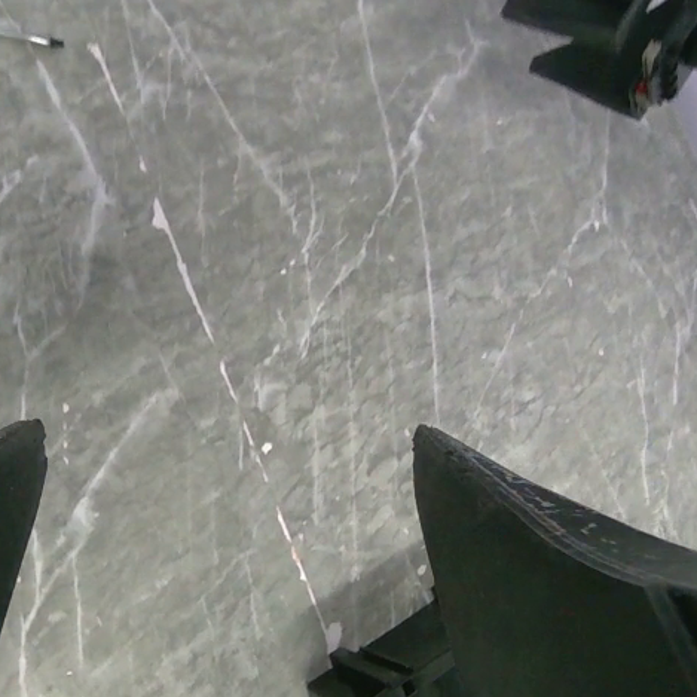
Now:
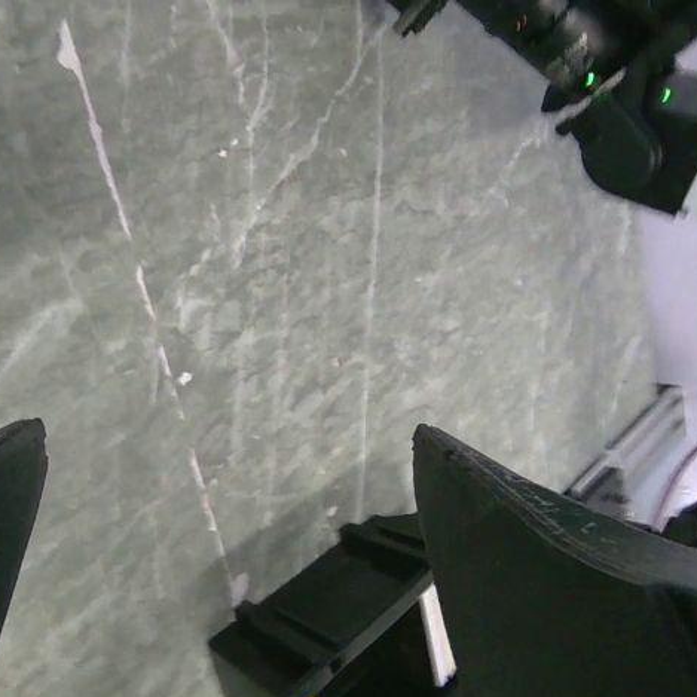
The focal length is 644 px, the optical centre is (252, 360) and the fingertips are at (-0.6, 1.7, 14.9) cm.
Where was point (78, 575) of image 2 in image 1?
[185, 610]
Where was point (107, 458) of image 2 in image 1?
[205, 512]
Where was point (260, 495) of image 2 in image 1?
[346, 550]
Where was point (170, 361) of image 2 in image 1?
[252, 434]
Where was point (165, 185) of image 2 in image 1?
[238, 299]
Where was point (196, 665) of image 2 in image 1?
out of view
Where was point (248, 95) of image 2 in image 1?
[301, 227]
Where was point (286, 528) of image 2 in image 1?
[375, 582]
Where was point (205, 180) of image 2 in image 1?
[270, 292]
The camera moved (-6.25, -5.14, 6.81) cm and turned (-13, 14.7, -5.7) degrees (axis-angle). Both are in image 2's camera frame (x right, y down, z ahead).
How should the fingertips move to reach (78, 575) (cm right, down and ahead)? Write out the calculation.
In image 1: (185, 610)
Lens distortion: small
Without the rotation = (185, 610) rotated by (13, -14.7, 5.7) degrees = (0, 447)
Parallax in y = 447 - 575 = -128 px
Pixels from centre = 447 - 360 = 87 px
Depth = (focal length * move down - pixels from centre * move ahead) / parallax = (644 * (-5.14) - 87 * 6.81) / (-128) = (-3310.16 - 592.47) / (-128) = -3902.63 / (-128) = 30.5 cm
Right of the camera = (x - centre x) * depth / focal length = (78 - 252) * 30.5 / 644 = -8.2 cm
Down from the camera = (y - centre y) * depth / focal length = (575 - 360) * 30.5 / 644 = 10.2 cm
Offset = (right, down, depth) - fingertips = (-8.2, 10.2, 30.5) - (-0.6, 1.7, 14.9) = (-7.6, 8.5, 15.6) cm
Between the fingers? no
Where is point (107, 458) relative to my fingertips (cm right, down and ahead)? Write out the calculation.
In image 1: (205, 512)
Lens distortion: small
Without the rotation = (205, 512) rotated by (13, -14.7, 5.7) degrees = (27, 353)
Parallax in y = 353 - 458 = -105 px
Pixels from centre = 353 - 360 = -7 px
Depth = (focal length * move down - pixels from centre * move ahead) / parallax = (644 * (-5.14) - (-7) * 6.81) / (-105) = (-3310.16 - (-47.67)) / (-105) = -3262.49 / (-105) = 31.1 cm
Right of the camera = (x - centre x) * depth / focal length = (107 - 252) * 31.1 / 644 = -7.0 cm
Down from the camera = (y - centre y) * depth / focal length = (458 - 360) * 31.1 / 644 = 4.7 cm
Offset = (right, down, depth) - fingertips = (-7.0, 4.7, 31.1) - (-0.6, 1.7, 14.9) = (-6.4, 3.0, 16.2) cm
Between the fingers? no
